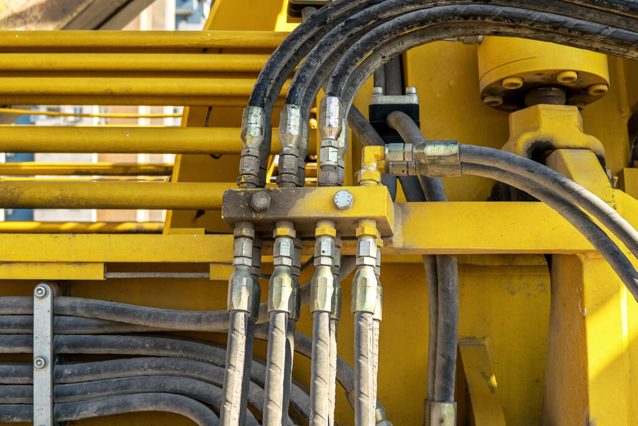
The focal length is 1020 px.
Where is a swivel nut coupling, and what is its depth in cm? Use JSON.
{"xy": [323, 268], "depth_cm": 146.8}
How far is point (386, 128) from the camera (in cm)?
185.3
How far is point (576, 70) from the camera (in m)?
1.746
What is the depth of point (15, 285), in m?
1.828
